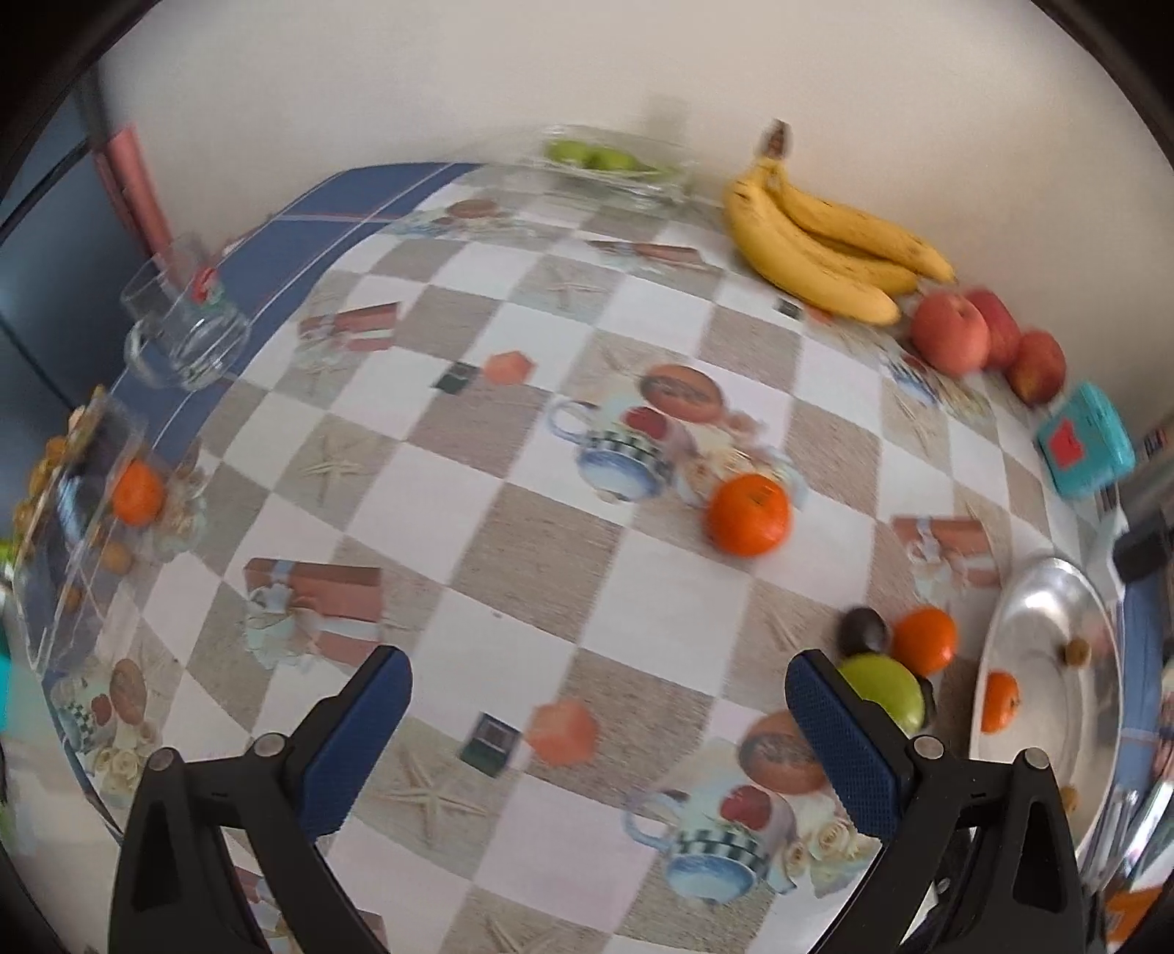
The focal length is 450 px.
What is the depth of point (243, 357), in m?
0.27
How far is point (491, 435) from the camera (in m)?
0.24
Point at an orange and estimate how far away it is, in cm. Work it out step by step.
Location: (748, 518)
Edges: (748, 474), (748, 556)
Size in the image = 556 - 474 = 82 px
Real size: about 3.7 cm
Depth = focal length * real size / size in the image = 450 * 3.7 / 82 = 20.3 cm
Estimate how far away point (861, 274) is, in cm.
28.4
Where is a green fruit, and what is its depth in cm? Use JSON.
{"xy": [878, 677], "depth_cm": 15.3}
